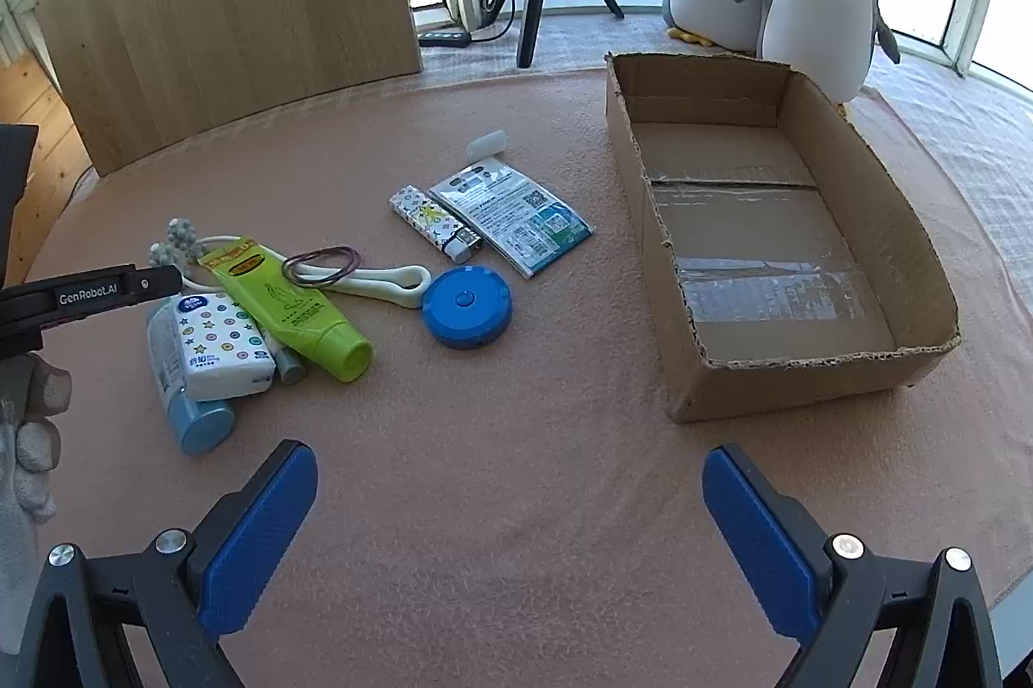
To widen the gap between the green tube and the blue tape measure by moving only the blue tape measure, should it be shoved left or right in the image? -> right
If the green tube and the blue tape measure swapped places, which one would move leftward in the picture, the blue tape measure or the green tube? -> the blue tape measure
